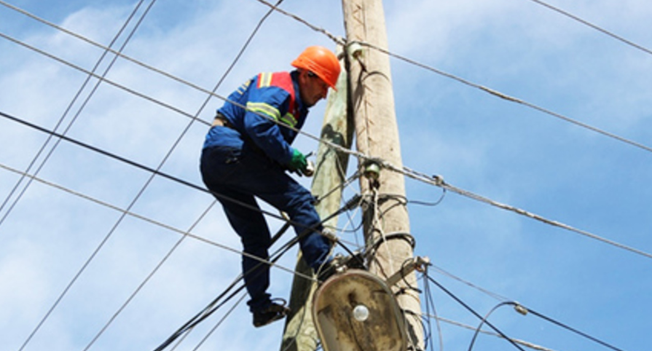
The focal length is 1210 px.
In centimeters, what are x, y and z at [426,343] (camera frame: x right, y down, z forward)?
(54, 90, 647)

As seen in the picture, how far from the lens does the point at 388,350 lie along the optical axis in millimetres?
5993

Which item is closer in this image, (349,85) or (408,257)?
(408,257)

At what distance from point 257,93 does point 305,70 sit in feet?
1.29

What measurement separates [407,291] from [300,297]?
1.01 metres

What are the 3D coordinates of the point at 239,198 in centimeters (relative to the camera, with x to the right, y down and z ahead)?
(-52, 14, 721)

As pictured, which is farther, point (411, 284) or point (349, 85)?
point (349, 85)

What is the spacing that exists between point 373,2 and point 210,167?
1714 millimetres

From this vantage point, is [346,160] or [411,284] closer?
[411,284]

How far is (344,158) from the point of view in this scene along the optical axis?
25.2ft

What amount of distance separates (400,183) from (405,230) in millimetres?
354

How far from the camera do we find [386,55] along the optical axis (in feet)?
25.1

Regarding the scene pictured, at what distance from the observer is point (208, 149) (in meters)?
7.06

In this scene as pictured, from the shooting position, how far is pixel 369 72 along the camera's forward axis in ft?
24.7

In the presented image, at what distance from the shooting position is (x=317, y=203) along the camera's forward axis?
7417 millimetres

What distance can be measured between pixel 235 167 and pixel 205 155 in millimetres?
210

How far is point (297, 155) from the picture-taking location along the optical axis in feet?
23.1

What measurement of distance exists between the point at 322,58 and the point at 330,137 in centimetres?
58

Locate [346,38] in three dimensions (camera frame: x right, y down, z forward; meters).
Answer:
(0.13, -0.88, 7.76)

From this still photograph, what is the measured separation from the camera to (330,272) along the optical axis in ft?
22.2

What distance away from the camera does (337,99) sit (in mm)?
7817
